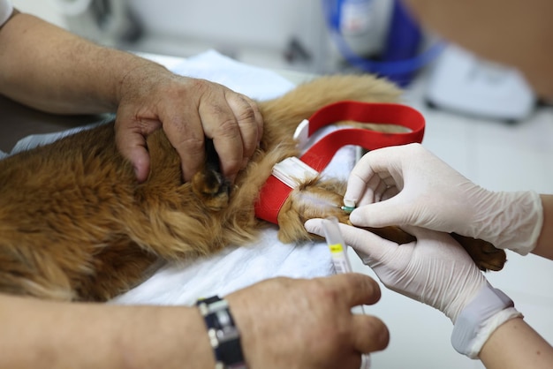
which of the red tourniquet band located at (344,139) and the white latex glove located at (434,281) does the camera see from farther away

The farther one is the red tourniquet band.

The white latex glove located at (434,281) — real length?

around 20.8 centimetres

